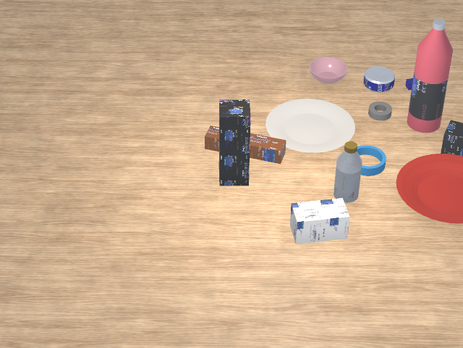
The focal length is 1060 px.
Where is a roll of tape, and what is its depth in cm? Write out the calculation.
Pixel: (381, 107)
Endpoints: (368, 111), (391, 111)
Apparent size = 391 − 368 = 23 px
Real size ≈ 6.2 cm
Distance from the camera = focal length × real size ÷ apparent size = 1060 × 6.2 ÷ 23 = 285.7 cm
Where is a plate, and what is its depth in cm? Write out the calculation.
Pixel: (310, 125)
Endpoints: (265, 125), (354, 125)
Apparent size = 354 − 265 = 89 px
Real size ≈ 23.3 cm
Distance from the camera = focal length × real size ÷ apparent size = 1060 × 23.3 ÷ 89 = 277.5 cm
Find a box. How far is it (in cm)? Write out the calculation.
Pixel: (234, 142)
Endpoints: (219, 142), (249, 142)
Apparent size = 249 − 219 = 30 px
Real size ≈ 7.2 cm
Distance from the camera = focal length × real size ÷ apparent size = 1060 × 7.2 ÷ 30 = 254.4 cm
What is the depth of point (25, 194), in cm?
257.0
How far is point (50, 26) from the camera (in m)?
3.160
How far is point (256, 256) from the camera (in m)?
2.413
